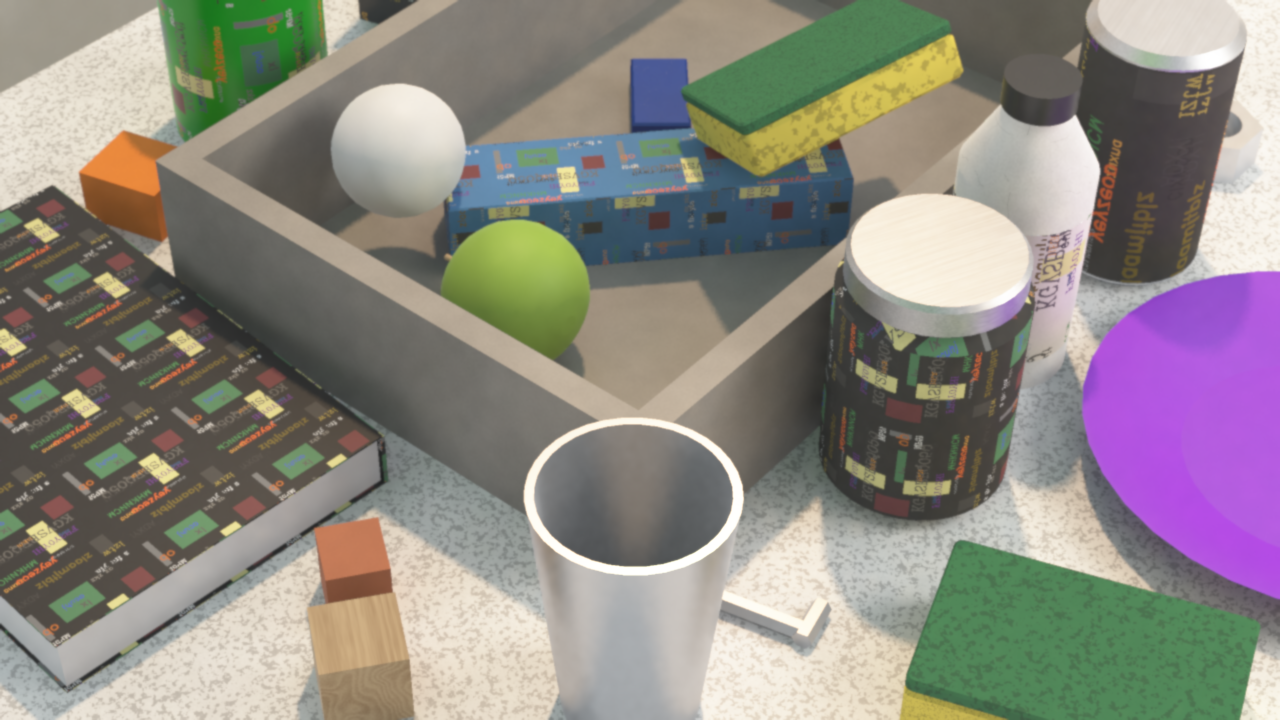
The true width of the ball near 398,150 is 5.6 centimetres.
Taking its longest dimension, the jar near 925,356 measures about 12.6 centimetres.
By my estimate, the book near 143,444 is 86.1 centimetres from the camera.
